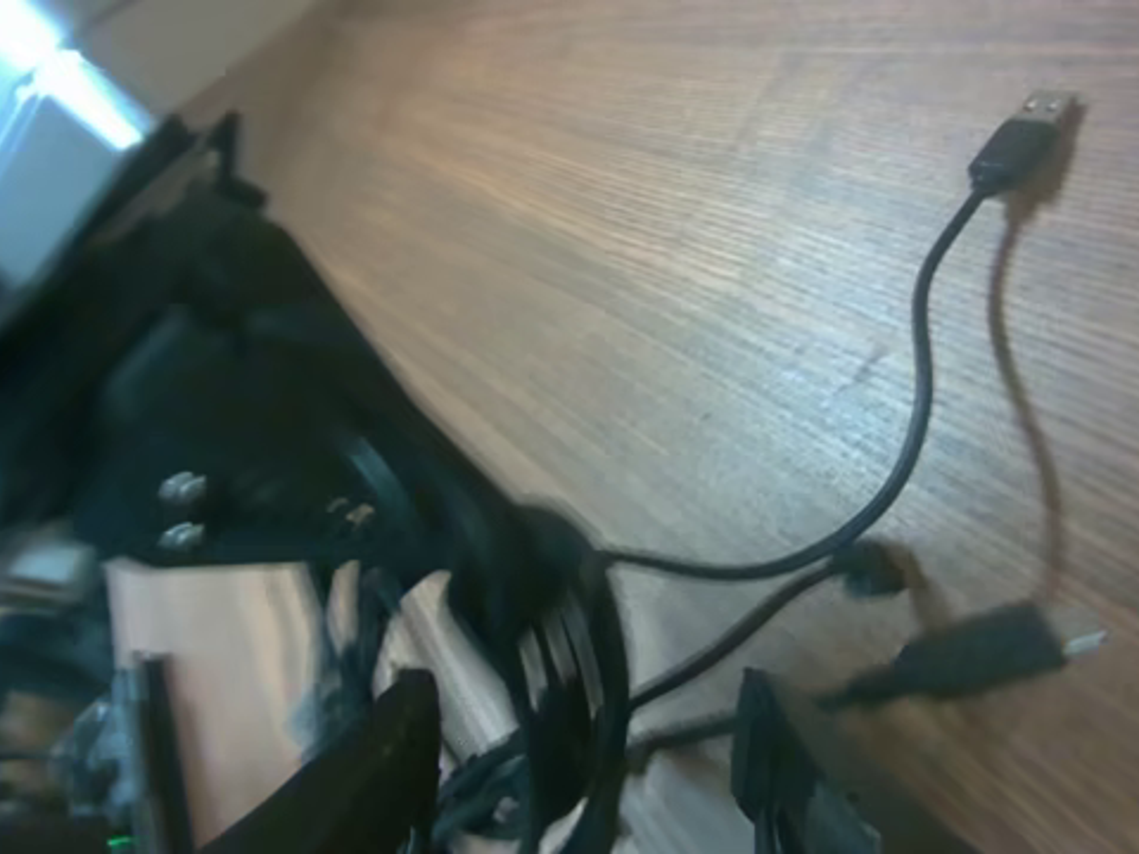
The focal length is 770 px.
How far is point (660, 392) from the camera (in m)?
0.27
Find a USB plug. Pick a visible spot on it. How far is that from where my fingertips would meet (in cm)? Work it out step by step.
Where the fingertips would meet: at (595, 708), depth ≈ 9.5 cm
USB plug: at (1014, 155), depth ≈ 20.0 cm
Forward = object depth − fingertip depth = 20.0 − 9.5 = 10.5 cm
Right of the fingertips ≈ 10.9 cm
Down from the fingertips ≈ -10.6 cm
Total distance = √(forward² + right² + down²) = √(10.5² + 10.9² + (-10.6)²) = 18.5 cm
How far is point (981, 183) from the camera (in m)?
0.21
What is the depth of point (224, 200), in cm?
13.9
